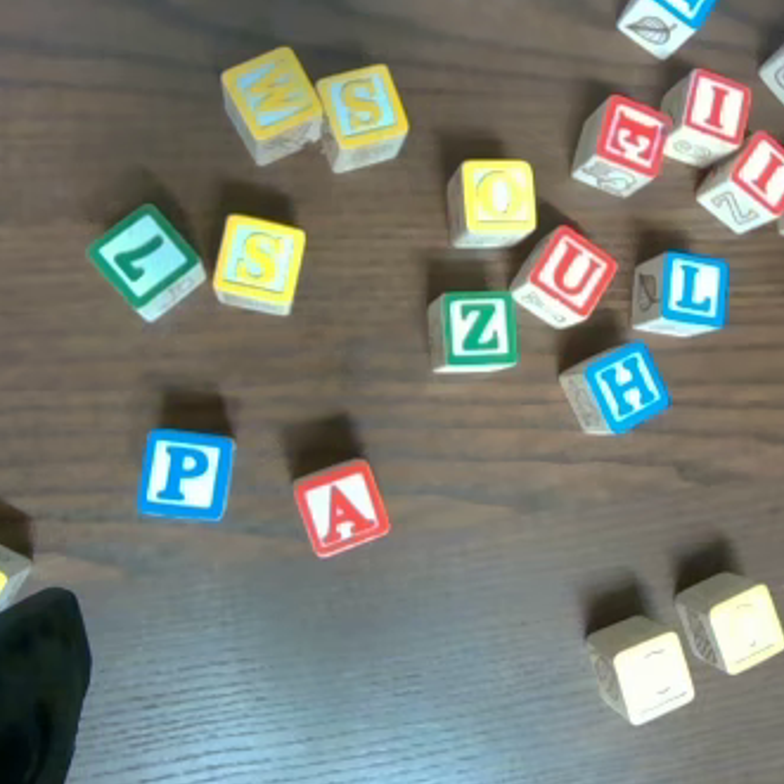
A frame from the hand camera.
- How far does the hand need to go straight ahead to be even with the cube located at <143, 256>? (in m) Digits only.
= 0.200
- How far do I shift left or right to line up with the cube located at <143, 256>? (in m)
= 0.113 to the left
- Tell me the along-axis distance from the gripper's tips to the wooden block located at <273, 110>. (in m) Digits only.
= 0.240
- Which way is the wooden block located at <273, 110> from the gripper, left or right?
= left
- As the gripper's camera sees it, which way, up or down, to aim at the wooden block located at <273, 110>?
= up
